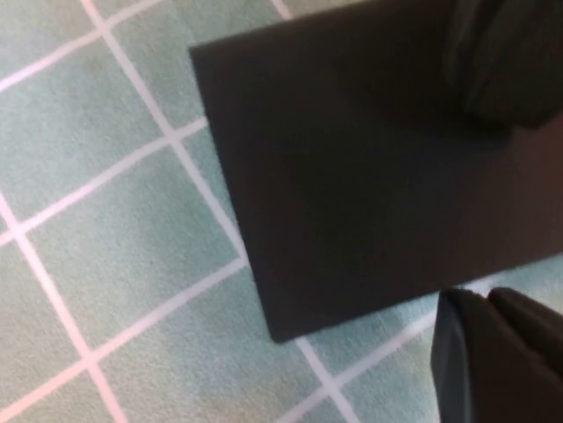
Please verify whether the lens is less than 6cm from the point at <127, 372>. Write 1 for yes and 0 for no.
0

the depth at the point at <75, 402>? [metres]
Close to 0.135m.

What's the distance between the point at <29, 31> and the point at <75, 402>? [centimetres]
approx 10.8cm

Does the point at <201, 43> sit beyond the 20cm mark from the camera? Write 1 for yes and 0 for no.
0

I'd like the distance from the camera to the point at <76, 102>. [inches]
Depth: 6.1in.

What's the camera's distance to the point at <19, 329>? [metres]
It's roughly 0.139m from the lens.

